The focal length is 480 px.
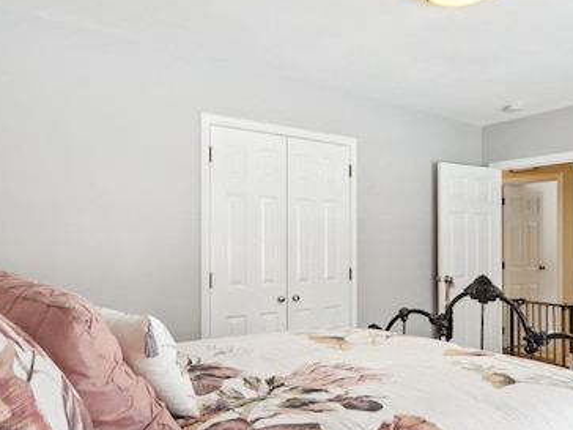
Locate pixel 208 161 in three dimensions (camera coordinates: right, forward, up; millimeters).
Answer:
(-487, 3122, 333)

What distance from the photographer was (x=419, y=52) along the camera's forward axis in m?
3.00

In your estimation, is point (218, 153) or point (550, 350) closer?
point (218, 153)

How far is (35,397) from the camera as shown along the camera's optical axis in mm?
691

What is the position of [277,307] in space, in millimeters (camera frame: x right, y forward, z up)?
(-55, 3346, -654)

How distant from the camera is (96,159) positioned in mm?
2766

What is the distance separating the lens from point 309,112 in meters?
3.58

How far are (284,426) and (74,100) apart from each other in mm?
2277

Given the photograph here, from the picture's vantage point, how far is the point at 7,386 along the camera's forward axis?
0.66 meters

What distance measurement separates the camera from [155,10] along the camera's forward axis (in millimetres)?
2568

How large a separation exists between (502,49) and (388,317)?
2.14m

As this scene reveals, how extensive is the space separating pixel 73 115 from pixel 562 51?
288 cm

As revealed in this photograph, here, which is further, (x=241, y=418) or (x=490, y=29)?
(x=490, y=29)

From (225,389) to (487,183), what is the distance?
148 inches

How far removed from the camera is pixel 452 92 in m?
3.71

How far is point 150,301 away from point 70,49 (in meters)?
1.45

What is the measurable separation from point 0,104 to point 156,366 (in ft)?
6.51

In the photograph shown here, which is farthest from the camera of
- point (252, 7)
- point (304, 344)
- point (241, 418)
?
point (252, 7)

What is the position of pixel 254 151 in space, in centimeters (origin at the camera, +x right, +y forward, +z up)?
(-21, 331, 42)

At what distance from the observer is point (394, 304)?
392cm

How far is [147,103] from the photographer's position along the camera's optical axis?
294 cm

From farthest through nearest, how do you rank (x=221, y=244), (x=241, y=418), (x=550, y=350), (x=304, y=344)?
1. (x=550, y=350)
2. (x=221, y=244)
3. (x=304, y=344)
4. (x=241, y=418)

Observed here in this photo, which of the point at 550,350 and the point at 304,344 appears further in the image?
the point at 550,350
